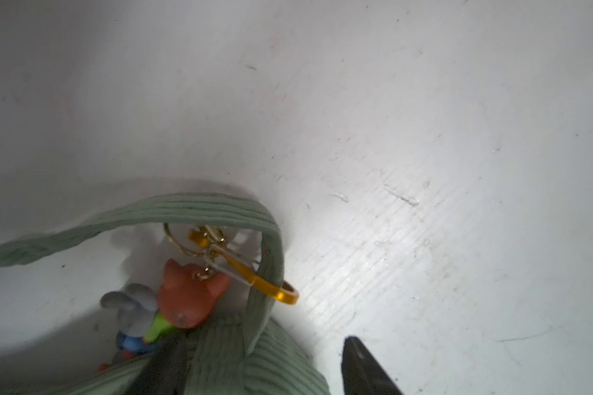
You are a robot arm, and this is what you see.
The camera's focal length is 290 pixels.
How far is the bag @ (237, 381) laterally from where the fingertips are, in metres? 0.010 m left
